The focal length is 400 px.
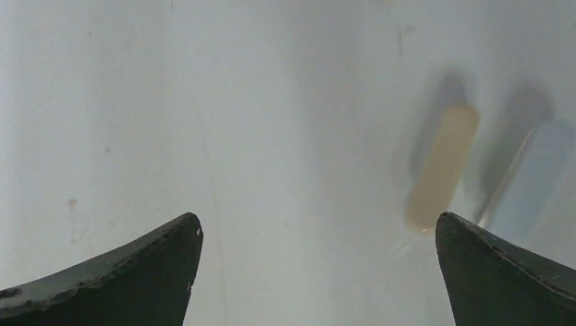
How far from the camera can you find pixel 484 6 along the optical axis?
0.33m

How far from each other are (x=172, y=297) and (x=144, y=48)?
36.9 centimetres

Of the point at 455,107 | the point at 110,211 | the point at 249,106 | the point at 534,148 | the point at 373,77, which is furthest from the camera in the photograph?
the point at 110,211

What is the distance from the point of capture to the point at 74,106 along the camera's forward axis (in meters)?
0.45

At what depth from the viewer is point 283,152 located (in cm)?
37.2

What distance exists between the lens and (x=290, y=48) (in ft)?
1.25

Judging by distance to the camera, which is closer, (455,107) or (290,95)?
(455,107)

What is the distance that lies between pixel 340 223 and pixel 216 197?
0.12 m

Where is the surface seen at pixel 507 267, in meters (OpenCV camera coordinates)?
(0.051, 0.024, 0.088)

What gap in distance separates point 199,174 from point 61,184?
166 millimetres

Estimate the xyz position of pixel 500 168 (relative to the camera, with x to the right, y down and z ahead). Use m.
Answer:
(0.174, 0.004, 0.312)

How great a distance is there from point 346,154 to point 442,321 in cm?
16.2

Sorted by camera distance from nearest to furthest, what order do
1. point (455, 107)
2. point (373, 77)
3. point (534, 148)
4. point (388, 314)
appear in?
1. point (534, 148)
2. point (455, 107)
3. point (388, 314)
4. point (373, 77)

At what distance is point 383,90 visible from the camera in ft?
1.15

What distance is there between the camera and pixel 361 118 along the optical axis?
35.3cm

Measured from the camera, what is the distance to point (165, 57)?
424 millimetres

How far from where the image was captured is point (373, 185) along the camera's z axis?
343 millimetres

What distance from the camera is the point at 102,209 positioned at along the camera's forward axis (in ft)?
1.40

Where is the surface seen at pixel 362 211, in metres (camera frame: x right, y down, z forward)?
(0.066, 0.042, 0.344)

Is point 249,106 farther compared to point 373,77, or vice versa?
point 249,106

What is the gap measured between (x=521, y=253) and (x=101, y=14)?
485 mm

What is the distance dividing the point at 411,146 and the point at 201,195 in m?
0.20

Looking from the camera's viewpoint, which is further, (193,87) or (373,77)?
(193,87)
